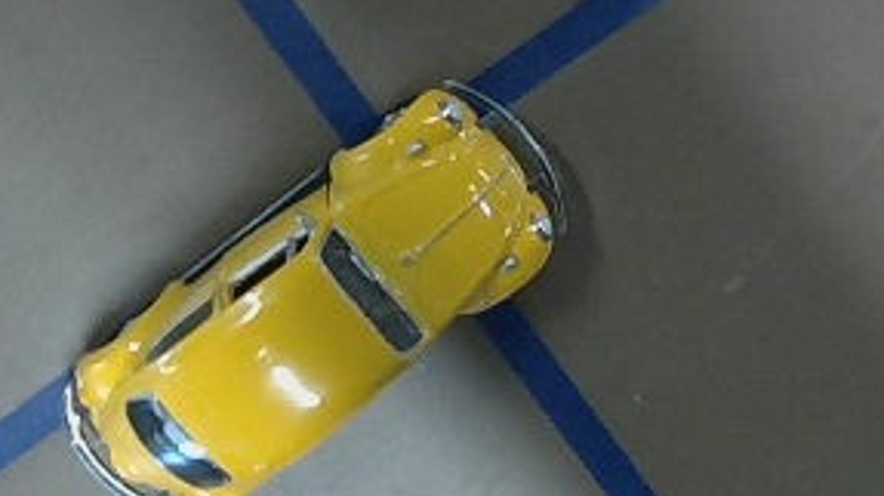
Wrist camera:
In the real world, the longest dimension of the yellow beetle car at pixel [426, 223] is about 12.4 centimetres.
